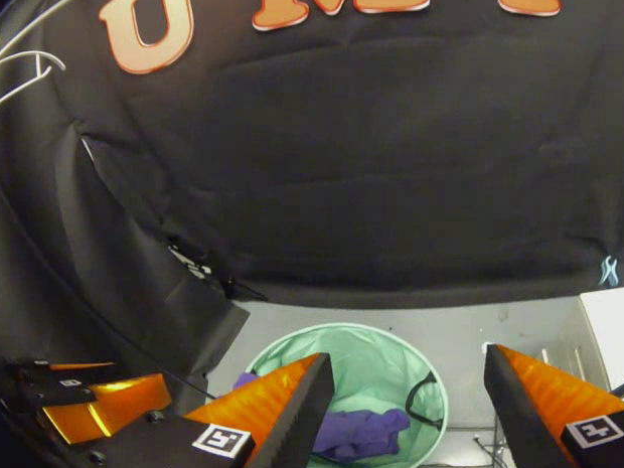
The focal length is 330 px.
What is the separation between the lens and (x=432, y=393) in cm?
55.7

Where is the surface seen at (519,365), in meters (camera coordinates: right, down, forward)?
(0.090, 0.072, 0.113)

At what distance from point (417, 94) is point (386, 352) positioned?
0.686m

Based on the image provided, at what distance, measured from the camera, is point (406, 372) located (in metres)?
0.689

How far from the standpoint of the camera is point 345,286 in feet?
3.814

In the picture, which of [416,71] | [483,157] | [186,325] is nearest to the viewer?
[416,71]

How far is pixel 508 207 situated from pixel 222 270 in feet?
3.360

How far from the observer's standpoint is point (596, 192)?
0.667 metres

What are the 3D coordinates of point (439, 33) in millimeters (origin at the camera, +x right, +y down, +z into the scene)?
(233, -478, 509)

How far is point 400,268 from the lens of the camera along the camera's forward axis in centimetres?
104.0

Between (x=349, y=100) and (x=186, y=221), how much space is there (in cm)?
70.0

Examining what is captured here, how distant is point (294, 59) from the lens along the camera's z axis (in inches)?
24.04

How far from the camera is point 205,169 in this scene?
2.858 feet

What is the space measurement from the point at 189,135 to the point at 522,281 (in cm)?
124.3

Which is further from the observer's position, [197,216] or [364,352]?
[197,216]

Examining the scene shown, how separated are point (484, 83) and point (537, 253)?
0.688 metres

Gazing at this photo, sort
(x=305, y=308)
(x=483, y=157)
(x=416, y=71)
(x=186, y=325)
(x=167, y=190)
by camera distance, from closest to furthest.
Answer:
(x=416, y=71) < (x=483, y=157) < (x=167, y=190) < (x=186, y=325) < (x=305, y=308)

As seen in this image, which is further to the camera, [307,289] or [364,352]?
[307,289]

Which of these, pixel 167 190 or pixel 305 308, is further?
pixel 305 308

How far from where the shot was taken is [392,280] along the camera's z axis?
1097mm

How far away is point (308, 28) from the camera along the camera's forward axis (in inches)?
21.74

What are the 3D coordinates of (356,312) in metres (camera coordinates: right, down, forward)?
(0.173, 0.368, 1.281)

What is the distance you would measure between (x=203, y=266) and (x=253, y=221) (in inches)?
14.66
